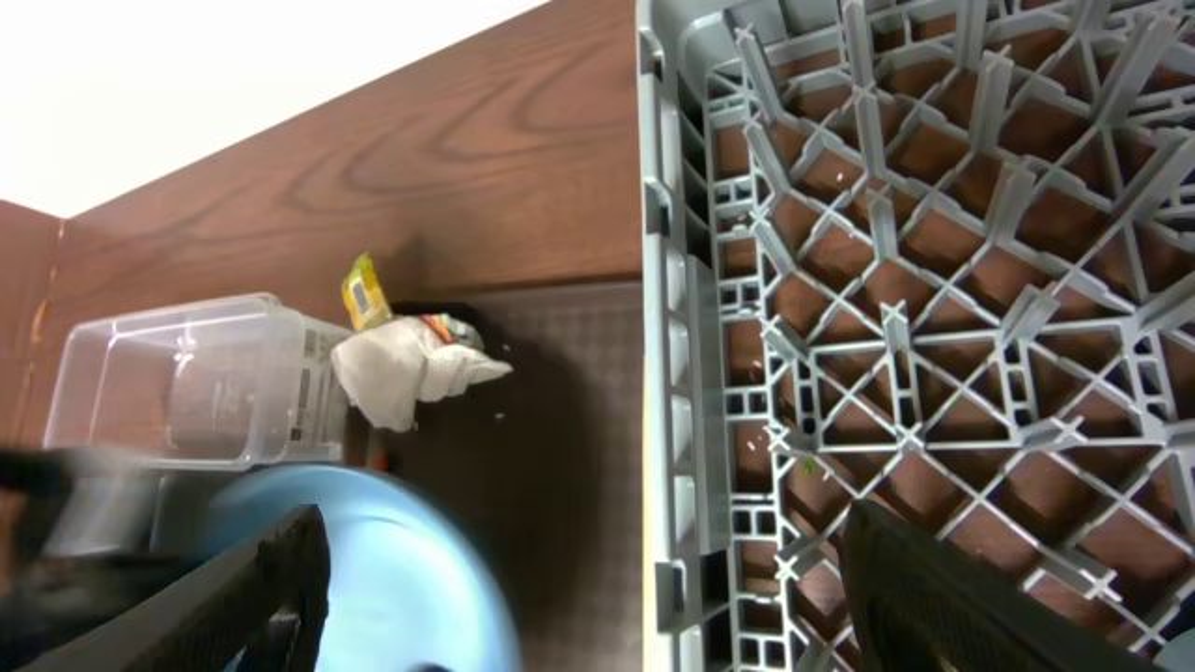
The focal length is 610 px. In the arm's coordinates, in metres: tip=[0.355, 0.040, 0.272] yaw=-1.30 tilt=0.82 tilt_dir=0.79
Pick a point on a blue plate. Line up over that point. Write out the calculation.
Blue plate: at (417, 607)
Where the gripper would land: (829, 512)
Gap right in the image: about -0.205 m
Gap up in the image: about -0.053 m
Image right, in the arm's axes = (cos(yaw), sin(yaw)) = (cos(-1.30), sin(-1.30)) = (0.267, -0.964)
Image up, in the arm's axes = (-sin(yaw), cos(yaw)) = (0.964, 0.267)
Move = gap right * image right + gap up * image up = -0.205 * (0.267, -0.964) + (-0.053) * (0.964, 0.267) = (-0.106, 0.183) m
Target = tip + move = (0.355, 0.040) + (-0.106, 0.183) = (0.249, 0.223) m
Distance to move = sqrt((-0.106)^2 + 0.183^2) = 0.211 m
Already lined up (within 0.02 m)? 0.211 >= 0.02, so no
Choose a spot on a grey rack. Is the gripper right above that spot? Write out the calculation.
Grey rack: at (1052, 112)
Where the gripper would land: (829, 512)
Gap right in the image: about 0.130 m
Gap up in the image: about 0.205 m
Image right, in the arm's axes = (cos(yaw), sin(yaw)) = (cos(-1.30), sin(-1.30)) = (0.267, -0.964)
Image up, in the arm's axes = (-sin(yaw), cos(yaw)) = (0.964, 0.267)
Move = gap right * image right + gap up * image up = 0.130 * (0.267, -0.964) + 0.205 * (0.964, 0.267) = (0.232, -0.071) m
Target = tip + move = (0.355, 0.040) + (0.232, -0.071) = (0.587, -0.031) m
Distance to move = sqrt(0.232^2 + (-0.071)^2) = 0.243 m
Lined up (within 0.02 m)? 0.243 >= 0.02, so no
